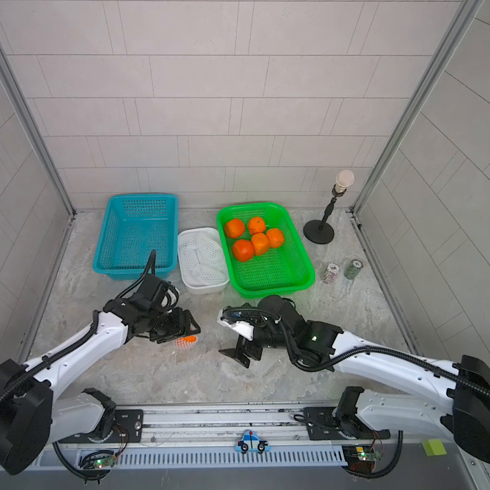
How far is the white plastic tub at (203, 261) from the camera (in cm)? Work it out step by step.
Edge pixels: (199, 228), (207, 294)
True size ≈ 22.3 cm
Size in the image = √((207 − 199)² + (294 − 228)²) = 66 px
Focal length ≈ 300 px
Distance from the camera = focal length × true size / size in the image = 300 × 22.3 / 66 = 101.4 cm
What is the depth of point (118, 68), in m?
0.854
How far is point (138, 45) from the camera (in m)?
0.804
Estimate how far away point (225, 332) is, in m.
0.898
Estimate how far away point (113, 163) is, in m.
1.098
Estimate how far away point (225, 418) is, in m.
0.759
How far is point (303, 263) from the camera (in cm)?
96.0
